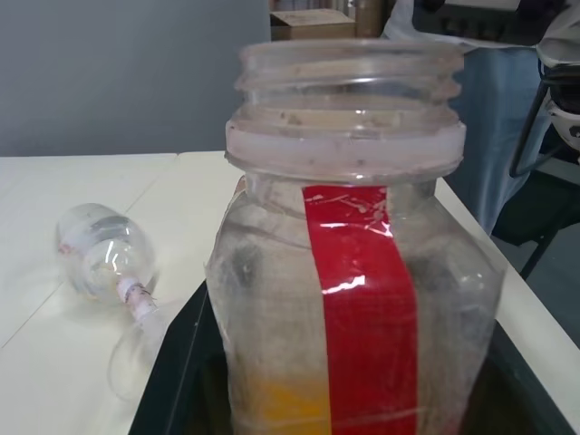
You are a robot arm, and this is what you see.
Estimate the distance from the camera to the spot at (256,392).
6.1 cm
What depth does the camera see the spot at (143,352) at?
21.8 cm
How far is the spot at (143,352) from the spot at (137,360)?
0.6 cm
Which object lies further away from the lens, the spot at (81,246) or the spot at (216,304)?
The spot at (81,246)
